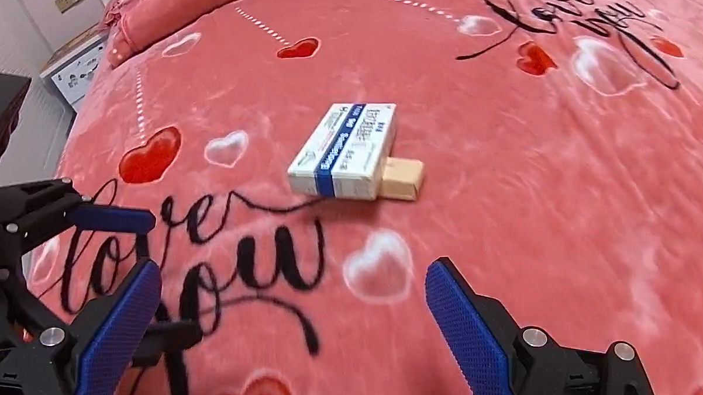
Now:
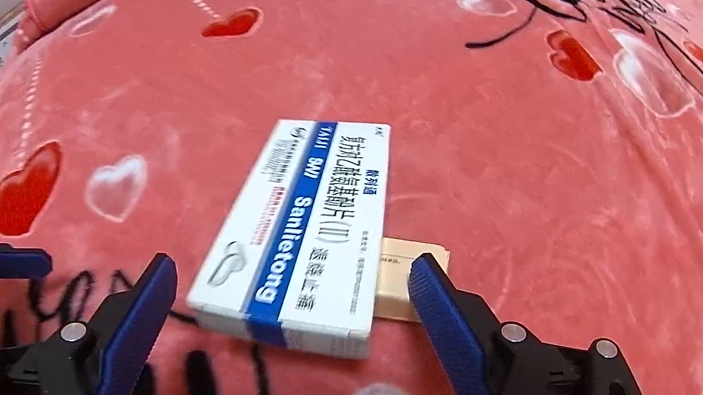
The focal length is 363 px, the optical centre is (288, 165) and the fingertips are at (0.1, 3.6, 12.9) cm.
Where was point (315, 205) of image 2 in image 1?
[350, 136]
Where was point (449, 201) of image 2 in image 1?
[428, 144]
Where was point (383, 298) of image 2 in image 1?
[385, 181]
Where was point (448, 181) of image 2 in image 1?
[429, 134]
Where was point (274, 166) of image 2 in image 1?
[329, 123]
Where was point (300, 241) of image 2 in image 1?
[342, 148]
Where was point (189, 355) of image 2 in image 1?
[277, 228]
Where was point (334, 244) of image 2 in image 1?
[358, 148]
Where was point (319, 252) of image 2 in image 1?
[350, 151]
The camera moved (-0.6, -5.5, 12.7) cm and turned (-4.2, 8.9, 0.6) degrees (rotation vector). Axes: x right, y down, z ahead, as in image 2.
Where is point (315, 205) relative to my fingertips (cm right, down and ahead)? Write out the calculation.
Match in image 1: (350, 136)
Lens distortion: small
Without the rotation = (350, 136) rotated by (4.2, -8.9, -0.6) degrees = (293, 109)
Parallax in y = 109 − 205 = -96 px
Pixels from centre = 109 − 165 = -56 px
Depth = (focal length × move down − pixels from centre × move ahead) / parallax = (363 × (-5.5) − (-56) × 12.7) / (-96) = (-1996.5 − (-711.2)) / (-96) = -1285.3 / (-96) = 13.4 cm
Right of the camera = (x − centre x) × depth / focal length = (315 − 288) × 13.4 / 363 = 1.0 cm
Down from the camera = (y − centre y) × depth / focal length = (205 − 165) × 13.4 / 363 = 1.5 cm
From the fingertips = (right, down, depth) − fingertips = (1.0, 1.5, 13.4) − (0.1, 3.6, 12.9) = (0.9, -2.1, 0.5) cm
Between the fingers? no
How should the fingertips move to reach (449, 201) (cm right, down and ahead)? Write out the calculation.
Match in image 1: (428, 144)
Lens distortion: too large to triangulate
Depth ≈ 15.4 cm
Right of the camera ≈ 7.4 cm
Down from the camera ≈ 1.7 cm
From the fingertips = (right, down, depth) − fingertips = (7.4, 1.7, 15.4) − (0.1, 3.6, 12.9) = (7.3, -1.9, 2.5) cm
Between the fingers? no
